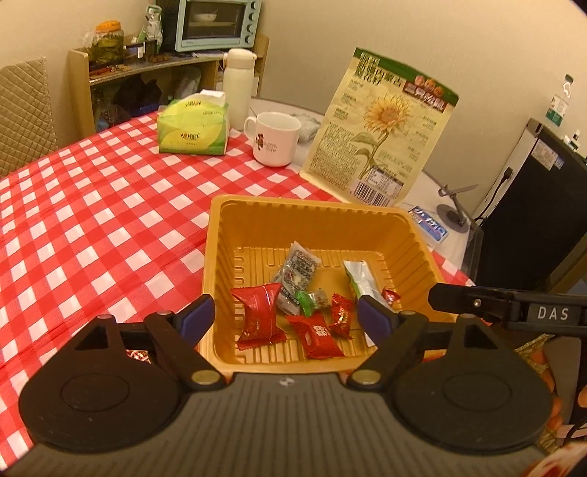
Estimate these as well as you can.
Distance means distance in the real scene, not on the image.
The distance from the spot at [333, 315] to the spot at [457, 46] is 103.5 centimetres.
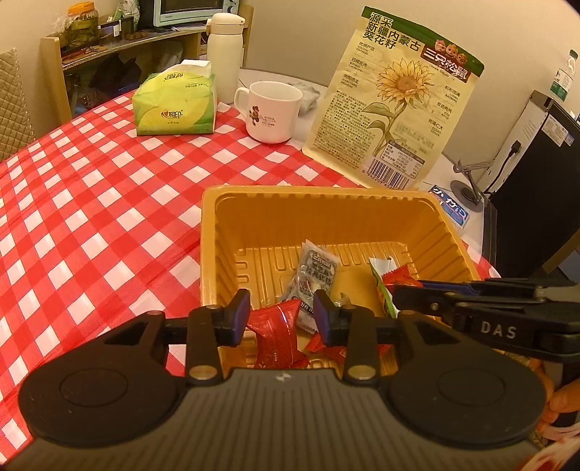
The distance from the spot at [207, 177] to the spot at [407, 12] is 95.1 centimetres.
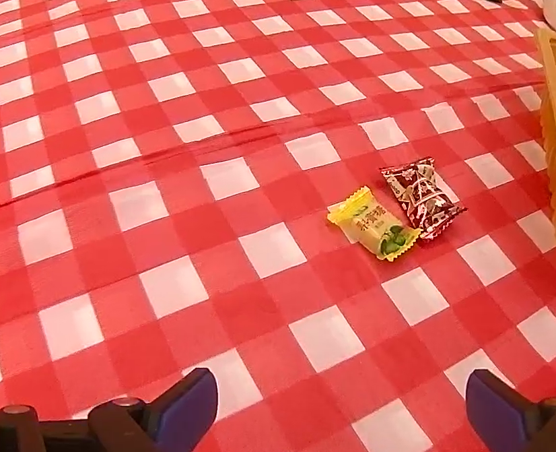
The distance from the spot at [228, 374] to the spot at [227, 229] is 8.3 centimetres.
